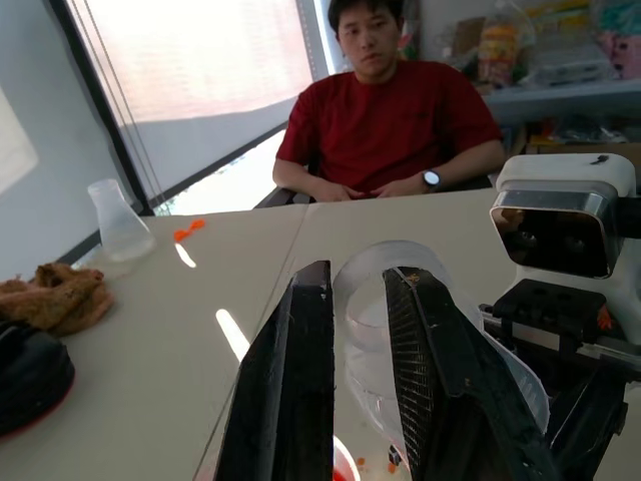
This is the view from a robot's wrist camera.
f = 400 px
[request] The point at [346, 92] and the point at [456, 345]: which one is nearer to the camera?
A: the point at [456, 345]
B: the point at [346, 92]
[reply] A
[request] The point at [571, 221] and the point at [46, 45]: which one is nearer to the camera?
A: the point at [571, 221]
B: the point at [46, 45]
[reply] A
[request] The point at [100, 200] and the point at [94, 41]: which one is nearer to the camera?
A: the point at [100, 200]
B: the point at [94, 41]
[reply] A
